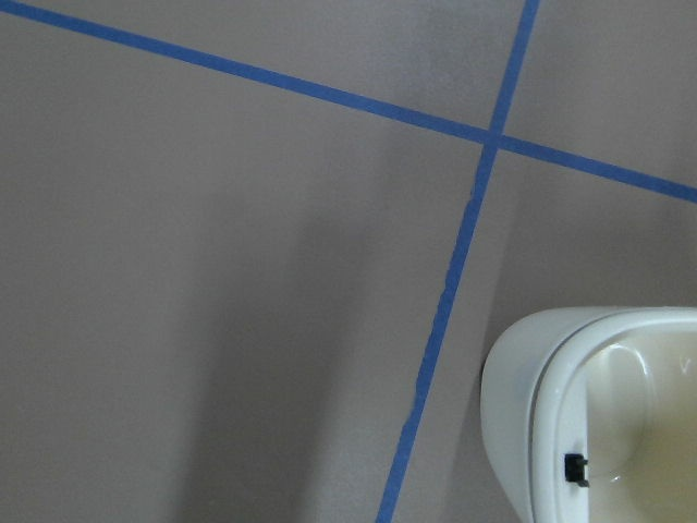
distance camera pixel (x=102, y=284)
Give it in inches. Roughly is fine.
14 in

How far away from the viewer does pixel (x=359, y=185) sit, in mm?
356 mm

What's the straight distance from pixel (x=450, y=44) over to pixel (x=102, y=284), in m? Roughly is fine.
0.30 m

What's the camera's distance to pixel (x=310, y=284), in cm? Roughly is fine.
35 cm

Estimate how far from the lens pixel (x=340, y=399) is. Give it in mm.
348 mm

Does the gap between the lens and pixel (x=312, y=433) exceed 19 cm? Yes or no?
Yes

